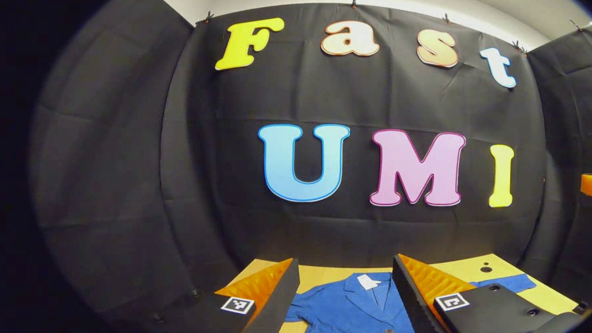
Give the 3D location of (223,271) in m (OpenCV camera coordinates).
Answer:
(-0.412, 0.601, 0.927)

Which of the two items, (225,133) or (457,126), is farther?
(225,133)

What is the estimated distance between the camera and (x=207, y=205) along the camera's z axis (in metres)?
0.920

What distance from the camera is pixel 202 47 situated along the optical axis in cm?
88.1

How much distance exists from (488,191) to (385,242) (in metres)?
0.511

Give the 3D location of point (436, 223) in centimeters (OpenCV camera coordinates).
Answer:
(53.2, 25.4, 64.7)

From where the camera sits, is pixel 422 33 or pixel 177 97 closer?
pixel 422 33

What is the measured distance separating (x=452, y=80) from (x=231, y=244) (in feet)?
4.212

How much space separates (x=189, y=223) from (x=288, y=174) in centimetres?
57.1

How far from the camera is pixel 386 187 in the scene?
2.270ft

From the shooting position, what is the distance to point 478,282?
0.425 meters

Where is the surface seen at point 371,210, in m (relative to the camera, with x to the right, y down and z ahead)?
(0.273, 0.184, 0.719)

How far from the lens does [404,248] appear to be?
689 mm

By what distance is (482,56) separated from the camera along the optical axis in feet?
1.792

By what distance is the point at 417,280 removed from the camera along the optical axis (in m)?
0.086

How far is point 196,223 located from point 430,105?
1.164 metres

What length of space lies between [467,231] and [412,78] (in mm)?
754

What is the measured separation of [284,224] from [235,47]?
939 millimetres

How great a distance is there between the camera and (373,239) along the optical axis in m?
0.730

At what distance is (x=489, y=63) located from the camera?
53.7 centimetres
